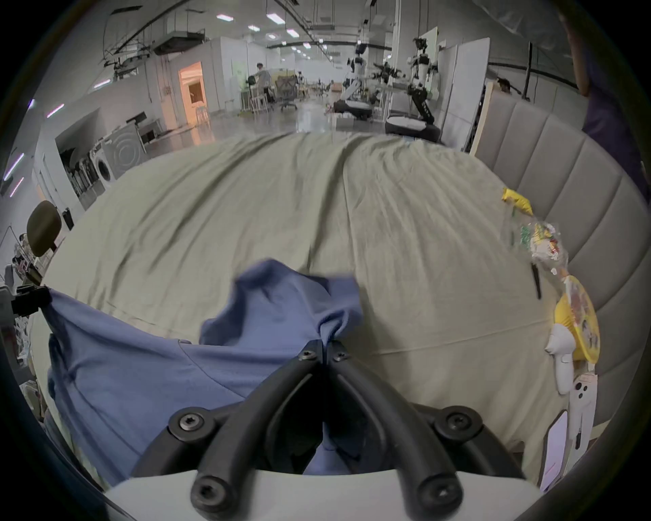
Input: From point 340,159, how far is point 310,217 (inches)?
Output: Approx. 9.8 in.
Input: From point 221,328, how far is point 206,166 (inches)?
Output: Approx. 20.6 in.
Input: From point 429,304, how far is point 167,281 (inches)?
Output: Approx. 14.1 in.
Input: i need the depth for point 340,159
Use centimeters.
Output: Approx. 44.7 cm.
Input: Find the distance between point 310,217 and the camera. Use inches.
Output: Approx. 11.8 in.
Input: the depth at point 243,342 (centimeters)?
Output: Approx. 17.3 cm.
